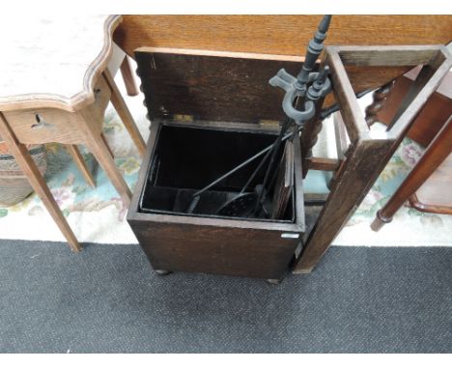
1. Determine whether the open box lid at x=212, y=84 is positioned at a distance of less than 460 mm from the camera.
Nope
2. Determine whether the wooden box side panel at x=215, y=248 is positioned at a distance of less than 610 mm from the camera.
Nope
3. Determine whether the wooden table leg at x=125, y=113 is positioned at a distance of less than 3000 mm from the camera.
Yep
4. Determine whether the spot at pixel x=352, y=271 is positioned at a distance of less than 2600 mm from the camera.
Yep
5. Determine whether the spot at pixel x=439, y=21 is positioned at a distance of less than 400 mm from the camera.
Nope
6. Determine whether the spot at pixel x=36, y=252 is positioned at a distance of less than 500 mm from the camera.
Nope
